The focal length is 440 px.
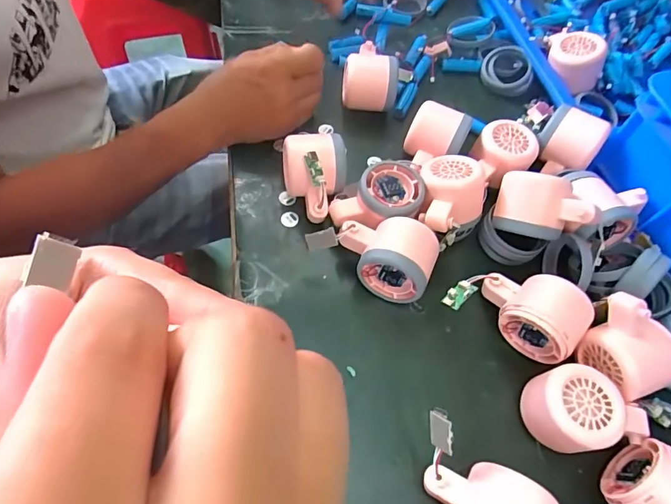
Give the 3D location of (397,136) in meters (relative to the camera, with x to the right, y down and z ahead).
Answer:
(0.069, -0.129, 0.493)

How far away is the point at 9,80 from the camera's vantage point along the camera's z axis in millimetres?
429

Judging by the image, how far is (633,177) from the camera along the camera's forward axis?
0.445 metres

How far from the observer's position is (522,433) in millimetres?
358

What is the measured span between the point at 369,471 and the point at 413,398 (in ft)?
0.214

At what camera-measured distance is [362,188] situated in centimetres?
39.6

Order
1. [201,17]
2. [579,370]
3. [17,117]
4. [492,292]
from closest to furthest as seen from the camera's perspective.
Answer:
[579,370], [492,292], [17,117], [201,17]

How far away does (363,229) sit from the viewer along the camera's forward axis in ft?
1.245

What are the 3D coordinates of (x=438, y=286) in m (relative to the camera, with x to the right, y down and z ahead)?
(0.093, 0.031, 0.406)

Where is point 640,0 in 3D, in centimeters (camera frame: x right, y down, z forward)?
(42.0, -34.7, 61.3)

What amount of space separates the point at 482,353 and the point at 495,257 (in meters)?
0.097

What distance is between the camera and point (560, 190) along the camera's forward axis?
1.232 feet

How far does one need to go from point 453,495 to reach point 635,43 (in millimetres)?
625

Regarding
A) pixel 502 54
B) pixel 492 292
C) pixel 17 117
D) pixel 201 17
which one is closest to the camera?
pixel 492 292

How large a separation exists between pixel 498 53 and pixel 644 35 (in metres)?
0.230

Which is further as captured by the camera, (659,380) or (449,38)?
(449,38)

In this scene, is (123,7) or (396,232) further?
(123,7)

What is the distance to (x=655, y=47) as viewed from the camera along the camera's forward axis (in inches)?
23.77

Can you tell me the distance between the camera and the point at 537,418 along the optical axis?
1.126 ft

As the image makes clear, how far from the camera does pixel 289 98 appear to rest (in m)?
0.426

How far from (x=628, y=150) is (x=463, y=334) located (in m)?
0.249

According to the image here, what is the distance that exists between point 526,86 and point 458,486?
45.5 cm
